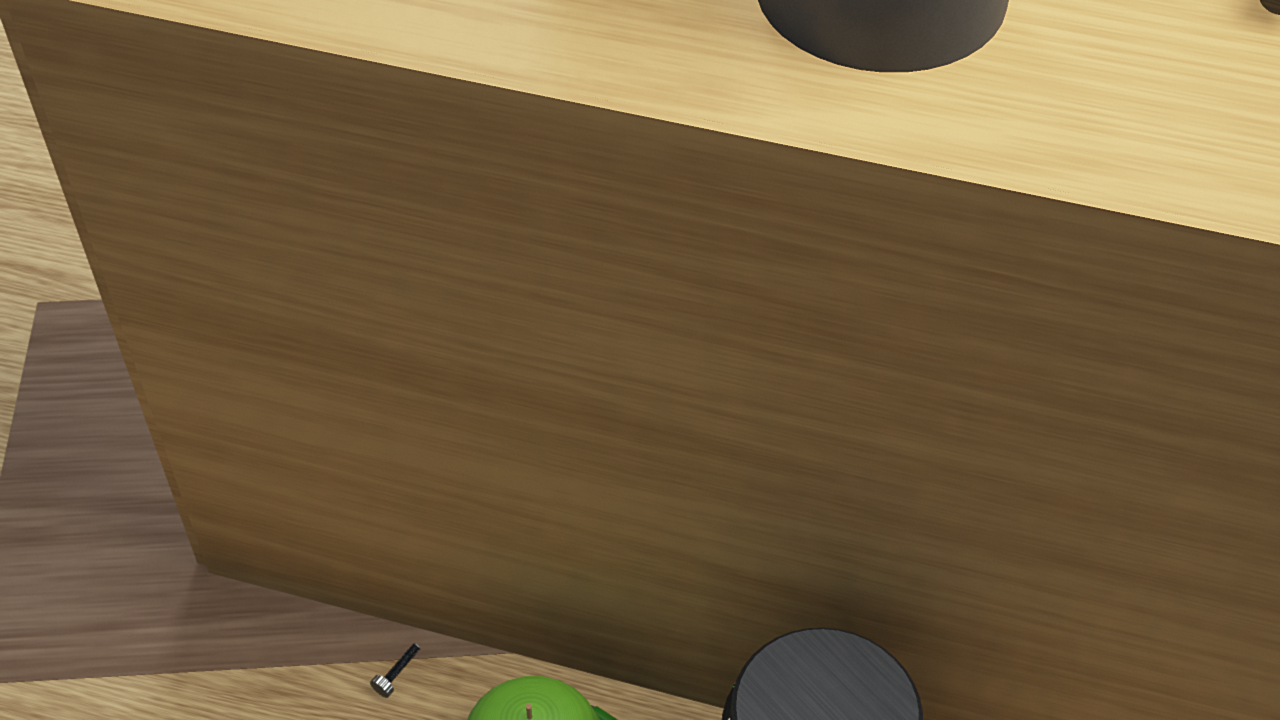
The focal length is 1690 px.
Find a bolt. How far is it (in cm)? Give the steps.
Location: (386, 682)
Edges: (376, 691), (419, 648)
Apparent size = √((419 − 376)² + (691 − 648)²) = 61 px
True size ≈ 3.1 cm
Distance = focal length × true size ÷ apparent size = 1690 × 3.1 ÷ 61 = 85.9 cm
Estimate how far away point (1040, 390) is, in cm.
59.2
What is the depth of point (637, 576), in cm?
76.2
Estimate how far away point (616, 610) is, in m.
0.790
